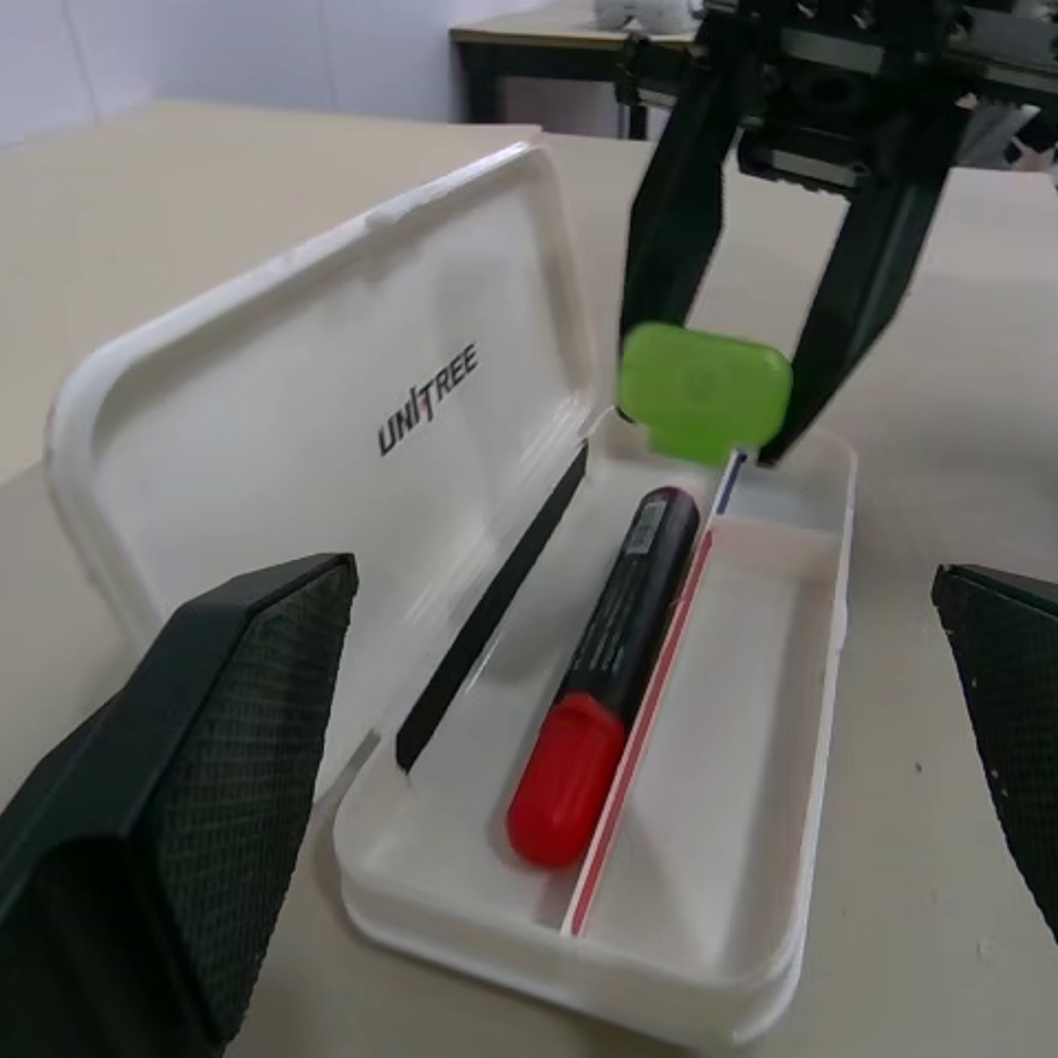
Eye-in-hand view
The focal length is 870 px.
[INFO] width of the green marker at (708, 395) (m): 0.032
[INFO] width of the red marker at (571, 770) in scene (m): 0.018
